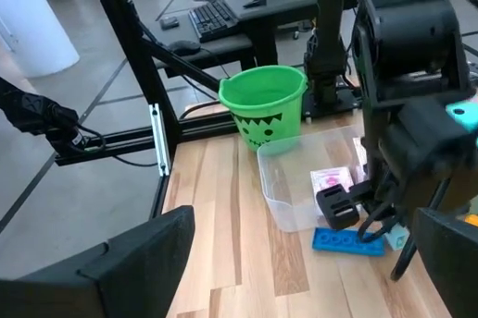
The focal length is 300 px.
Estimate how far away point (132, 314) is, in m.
0.070
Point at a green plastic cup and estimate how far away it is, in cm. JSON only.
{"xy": [261, 92], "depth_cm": 64.6}
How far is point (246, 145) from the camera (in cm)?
63.0
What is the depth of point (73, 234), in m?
1.735
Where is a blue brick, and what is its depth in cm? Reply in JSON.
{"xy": [331, 240], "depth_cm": 43.1}
